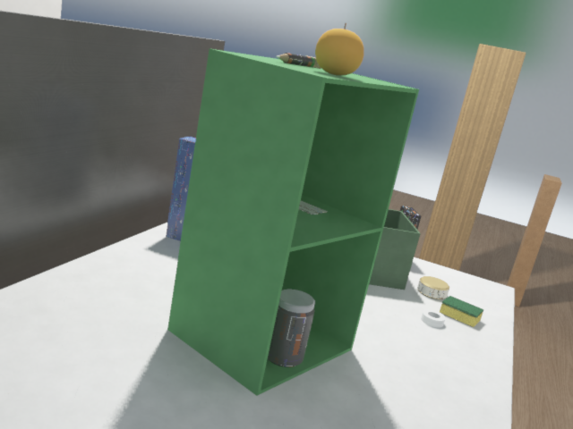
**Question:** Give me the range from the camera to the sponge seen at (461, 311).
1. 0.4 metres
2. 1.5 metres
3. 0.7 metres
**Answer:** 2.

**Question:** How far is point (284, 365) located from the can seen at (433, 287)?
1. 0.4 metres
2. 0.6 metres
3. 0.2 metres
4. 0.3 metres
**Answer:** 2.

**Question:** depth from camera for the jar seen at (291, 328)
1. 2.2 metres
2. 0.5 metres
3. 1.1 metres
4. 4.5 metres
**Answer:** 3.

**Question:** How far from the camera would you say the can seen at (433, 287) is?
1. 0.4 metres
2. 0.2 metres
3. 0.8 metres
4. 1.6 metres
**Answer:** 4.

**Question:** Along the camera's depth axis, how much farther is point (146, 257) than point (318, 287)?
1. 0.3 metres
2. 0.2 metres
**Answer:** 2.

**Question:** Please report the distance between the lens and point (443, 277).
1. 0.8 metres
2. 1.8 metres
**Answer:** 2.

